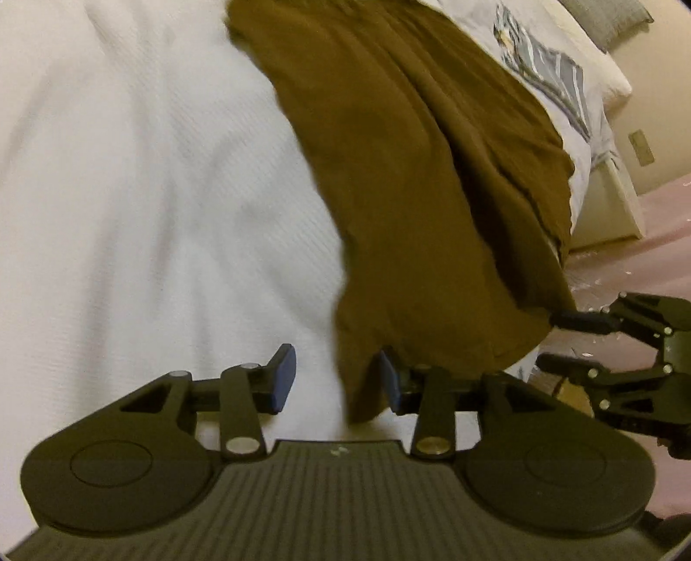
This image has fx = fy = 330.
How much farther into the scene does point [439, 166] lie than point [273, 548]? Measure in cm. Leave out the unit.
18.8

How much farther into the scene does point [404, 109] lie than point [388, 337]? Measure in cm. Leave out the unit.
4.7

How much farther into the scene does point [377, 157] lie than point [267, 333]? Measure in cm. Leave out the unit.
5.3

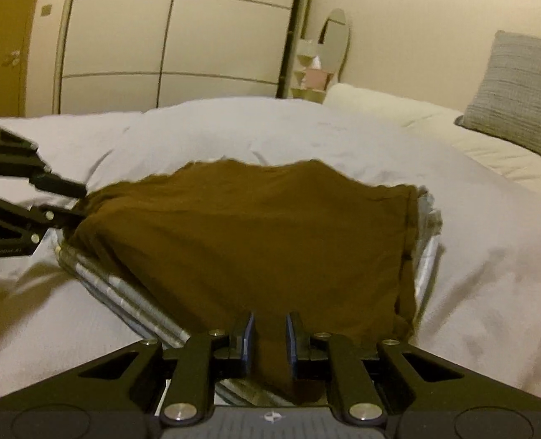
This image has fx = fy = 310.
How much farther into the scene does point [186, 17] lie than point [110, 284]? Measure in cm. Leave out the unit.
156.4

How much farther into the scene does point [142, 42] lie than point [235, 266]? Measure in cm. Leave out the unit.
154.3

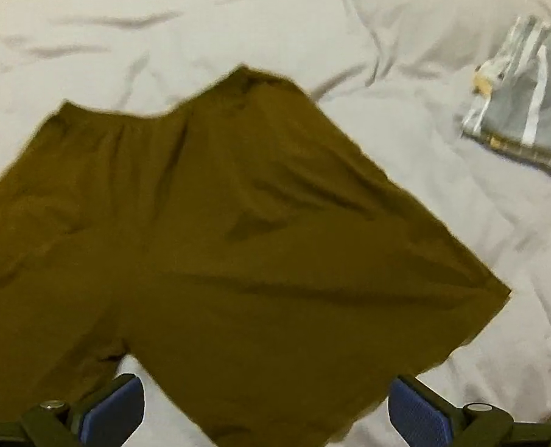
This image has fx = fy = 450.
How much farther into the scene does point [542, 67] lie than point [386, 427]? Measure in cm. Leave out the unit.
14.6

